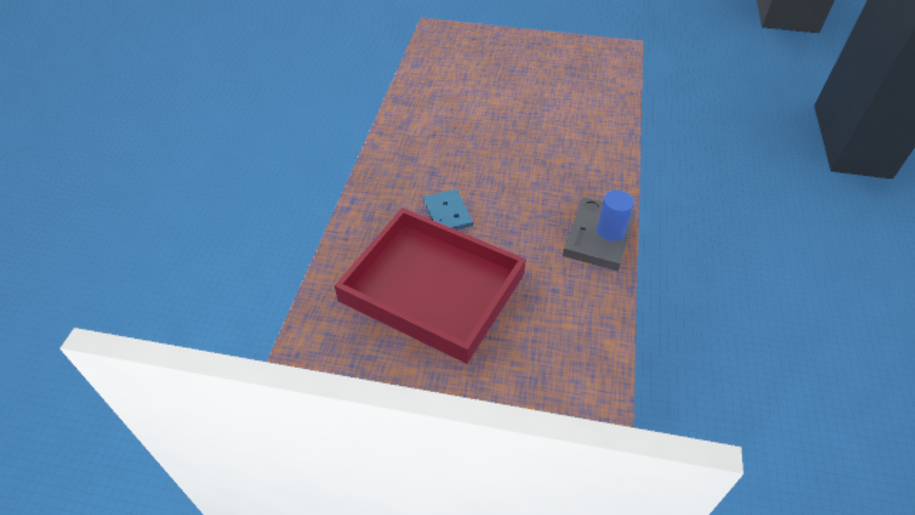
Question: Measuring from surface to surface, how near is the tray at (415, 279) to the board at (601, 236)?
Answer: Approx. 7.3cm

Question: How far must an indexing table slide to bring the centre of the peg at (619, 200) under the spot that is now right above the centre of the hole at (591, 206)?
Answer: Approx. 5.9cm

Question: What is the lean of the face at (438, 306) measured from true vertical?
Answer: Approx. 90 degrees

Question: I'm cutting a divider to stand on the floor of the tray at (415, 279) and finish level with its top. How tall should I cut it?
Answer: Approx. 2.9cm

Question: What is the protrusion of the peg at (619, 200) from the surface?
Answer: Approx. 6.8cm

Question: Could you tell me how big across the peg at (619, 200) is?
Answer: Approx. 4.5cm

